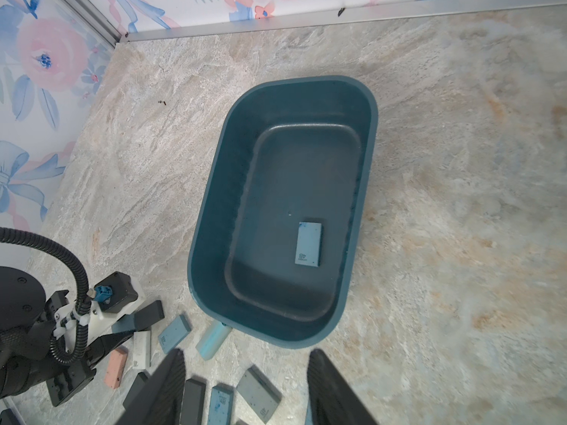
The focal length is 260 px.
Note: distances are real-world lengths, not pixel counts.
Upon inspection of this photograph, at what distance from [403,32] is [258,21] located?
0.232m

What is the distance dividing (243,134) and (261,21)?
230mm

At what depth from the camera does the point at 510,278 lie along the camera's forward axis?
24.3 cm

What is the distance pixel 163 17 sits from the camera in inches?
19.49

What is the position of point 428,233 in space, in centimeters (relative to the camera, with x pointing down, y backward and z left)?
(1.9, -26.8, -13.5)

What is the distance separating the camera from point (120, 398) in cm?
32.2

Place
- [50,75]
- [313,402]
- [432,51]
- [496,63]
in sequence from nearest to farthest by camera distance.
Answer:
[313,402] < [496,63] < [432,51] < [50,75]

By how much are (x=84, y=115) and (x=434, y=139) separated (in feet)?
2.325

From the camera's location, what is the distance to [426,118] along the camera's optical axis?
295mm

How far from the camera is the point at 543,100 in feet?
0.885

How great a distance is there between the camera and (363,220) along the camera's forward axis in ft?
0.944

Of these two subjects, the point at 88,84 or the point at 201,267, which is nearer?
the point at 201,267

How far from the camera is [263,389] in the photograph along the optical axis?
265mm

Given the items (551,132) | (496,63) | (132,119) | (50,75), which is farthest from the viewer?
(50,75)

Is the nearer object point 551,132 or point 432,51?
point 551,132

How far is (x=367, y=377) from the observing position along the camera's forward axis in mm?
251

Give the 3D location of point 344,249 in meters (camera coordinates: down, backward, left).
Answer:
(0.036, -0.279, -0.061)

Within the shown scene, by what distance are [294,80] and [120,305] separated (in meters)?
0.289

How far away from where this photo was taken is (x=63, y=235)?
0.449 metres

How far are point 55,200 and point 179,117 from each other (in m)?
0.343

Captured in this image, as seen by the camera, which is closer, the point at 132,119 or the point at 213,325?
the point at 213,325

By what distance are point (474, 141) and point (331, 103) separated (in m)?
0.139

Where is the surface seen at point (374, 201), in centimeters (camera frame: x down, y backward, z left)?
(-1.1, -28.9, -9.3)
